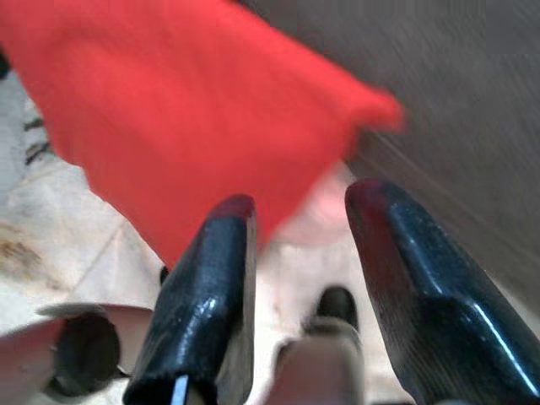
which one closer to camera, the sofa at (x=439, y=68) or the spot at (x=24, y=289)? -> The sofa at (x=439, y=68), it seems.
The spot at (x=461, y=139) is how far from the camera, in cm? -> 19.9 cm from the camera.
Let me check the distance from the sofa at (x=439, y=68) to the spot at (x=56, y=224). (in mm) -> Around 833 mm.
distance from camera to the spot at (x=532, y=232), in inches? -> About 8.2 in from the camera.
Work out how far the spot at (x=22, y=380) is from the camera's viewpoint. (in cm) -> I'd say 30.7 cm.
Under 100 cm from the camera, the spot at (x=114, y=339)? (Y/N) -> Y
